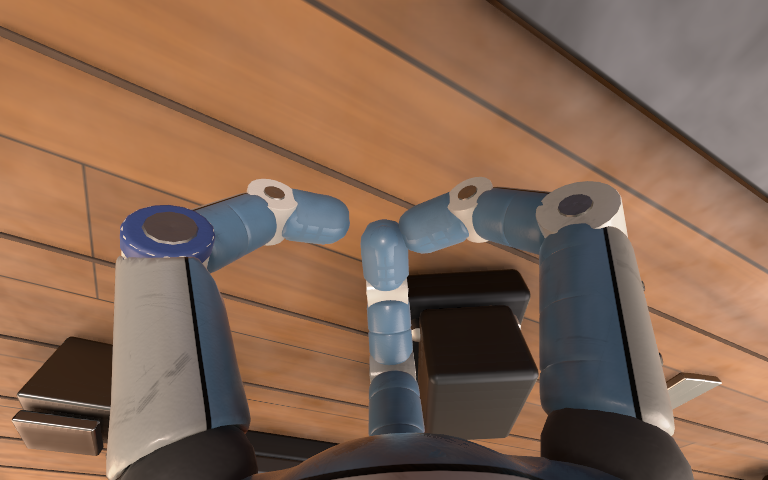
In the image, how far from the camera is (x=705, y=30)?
119mm

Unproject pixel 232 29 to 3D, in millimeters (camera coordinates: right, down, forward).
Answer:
(-64, -88, 128)

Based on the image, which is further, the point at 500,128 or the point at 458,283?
the point at 458,283

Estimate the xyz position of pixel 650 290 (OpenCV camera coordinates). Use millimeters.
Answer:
(208, 39, 237)

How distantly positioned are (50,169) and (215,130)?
97 millimetres

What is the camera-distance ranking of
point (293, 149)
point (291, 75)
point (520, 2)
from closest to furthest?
point (520, 2) < point (291, 75) < point (293, 149)

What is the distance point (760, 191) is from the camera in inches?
6.56

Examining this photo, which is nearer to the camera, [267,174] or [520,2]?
[520,2]

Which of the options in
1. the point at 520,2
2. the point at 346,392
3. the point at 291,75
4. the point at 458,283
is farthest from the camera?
the point at 346,392

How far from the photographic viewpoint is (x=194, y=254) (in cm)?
6.8

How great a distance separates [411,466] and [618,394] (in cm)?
3.7

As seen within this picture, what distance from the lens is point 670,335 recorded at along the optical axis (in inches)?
10.87

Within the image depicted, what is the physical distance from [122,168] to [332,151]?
0.114 metres

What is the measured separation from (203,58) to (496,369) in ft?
0.677

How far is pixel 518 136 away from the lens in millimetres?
159

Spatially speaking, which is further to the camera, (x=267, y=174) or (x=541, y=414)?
(x=541, y=414)

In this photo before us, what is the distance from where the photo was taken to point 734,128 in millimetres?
144

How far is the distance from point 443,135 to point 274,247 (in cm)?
12.7

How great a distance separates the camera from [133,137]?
15.4 cm

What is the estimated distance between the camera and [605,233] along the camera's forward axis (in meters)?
0.064

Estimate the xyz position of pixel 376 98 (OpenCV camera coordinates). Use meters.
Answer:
(-0.004, -0.068, 0.146)

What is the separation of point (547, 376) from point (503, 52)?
0.137 m

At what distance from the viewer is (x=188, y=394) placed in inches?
1.89
